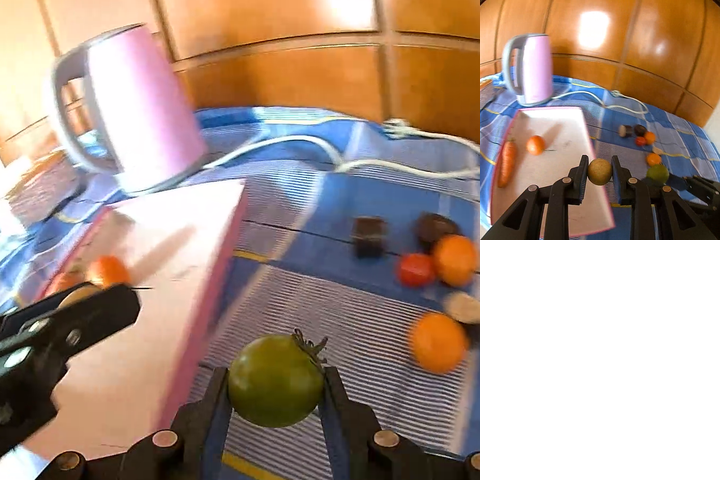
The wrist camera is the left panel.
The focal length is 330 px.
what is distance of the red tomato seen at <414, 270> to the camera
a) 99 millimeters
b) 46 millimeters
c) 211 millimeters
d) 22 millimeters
c) 211 millimeters
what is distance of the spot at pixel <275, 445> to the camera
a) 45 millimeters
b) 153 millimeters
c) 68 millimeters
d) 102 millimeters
b) 153 millimeters
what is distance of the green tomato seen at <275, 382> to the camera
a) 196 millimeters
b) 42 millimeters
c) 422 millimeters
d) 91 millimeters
d) 91 millimeters
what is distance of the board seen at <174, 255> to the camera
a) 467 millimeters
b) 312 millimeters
b) 312 millimeters
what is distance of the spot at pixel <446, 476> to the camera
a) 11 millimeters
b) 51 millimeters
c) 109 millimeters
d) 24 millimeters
b) 51 millimeters
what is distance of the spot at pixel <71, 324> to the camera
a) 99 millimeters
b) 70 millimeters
a) 99 millimeters
